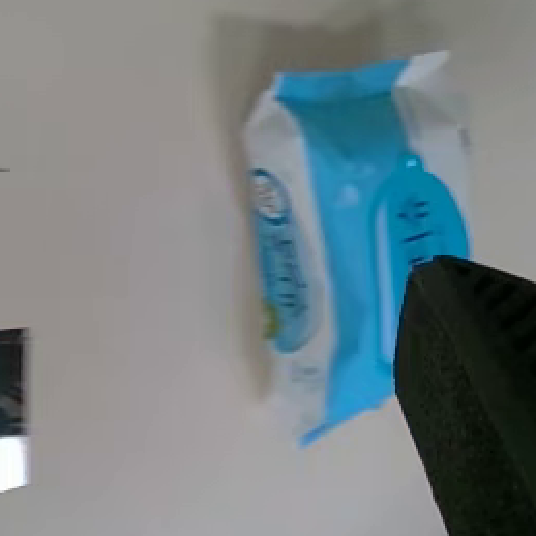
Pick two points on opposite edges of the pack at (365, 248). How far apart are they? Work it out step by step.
True size ~ 7.6 cm
Edges: (258, 263), (469, 234)
Size in pixels = sqrt((469 - 258)**2 + (263 - 234)**2) = 213 px
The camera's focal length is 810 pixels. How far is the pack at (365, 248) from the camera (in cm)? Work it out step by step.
Distance = focal length * true size / size in pixels = 810 * 7.6 / 213 = 28.9 cm
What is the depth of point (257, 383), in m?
0.334
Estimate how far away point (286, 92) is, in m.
0.279
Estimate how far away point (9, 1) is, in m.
0.250
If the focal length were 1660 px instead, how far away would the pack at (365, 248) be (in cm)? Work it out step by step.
Distance = focal length * true size / size in pixels = 1660 * 7.6 / 213 = 59.2 cm
